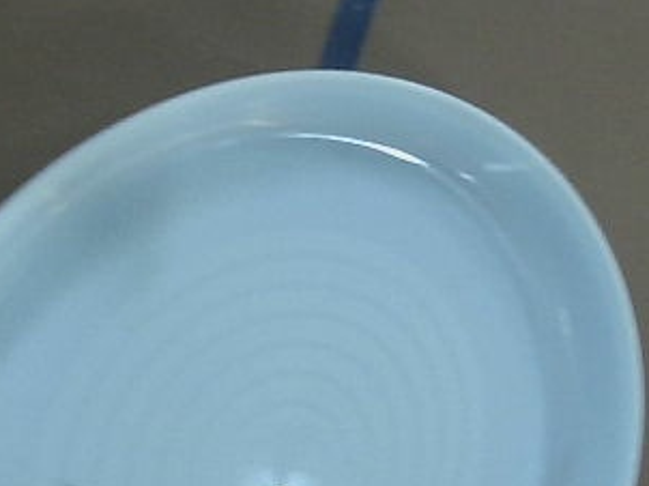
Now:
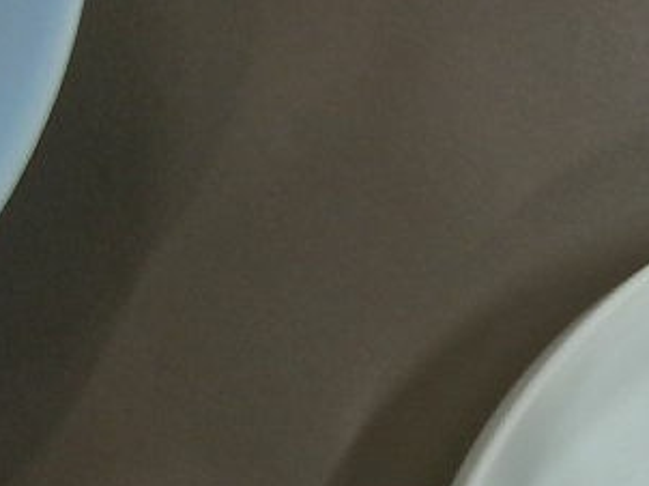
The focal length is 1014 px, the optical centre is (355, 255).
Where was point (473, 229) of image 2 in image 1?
out of view
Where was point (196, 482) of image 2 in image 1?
out of view
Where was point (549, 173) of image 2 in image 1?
out of view
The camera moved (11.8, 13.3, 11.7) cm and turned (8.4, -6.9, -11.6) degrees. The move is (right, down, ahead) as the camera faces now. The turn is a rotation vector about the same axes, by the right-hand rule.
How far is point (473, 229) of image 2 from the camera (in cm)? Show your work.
Same point in image 1: out of view, so can't triangulate
Estimated depth ≈ 17.1 cm
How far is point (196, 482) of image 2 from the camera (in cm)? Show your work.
Same point in image 1: out of view, so can't triangulate
Estimated depth ≈ 15.7 cm
